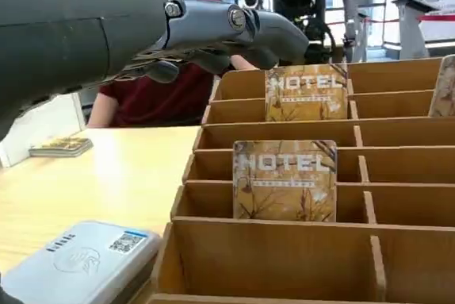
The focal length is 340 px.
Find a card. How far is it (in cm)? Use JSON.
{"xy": [284, 174], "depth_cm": 18.0}
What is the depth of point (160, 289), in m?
0.155
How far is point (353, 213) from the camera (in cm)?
17.4
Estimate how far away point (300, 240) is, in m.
0.160
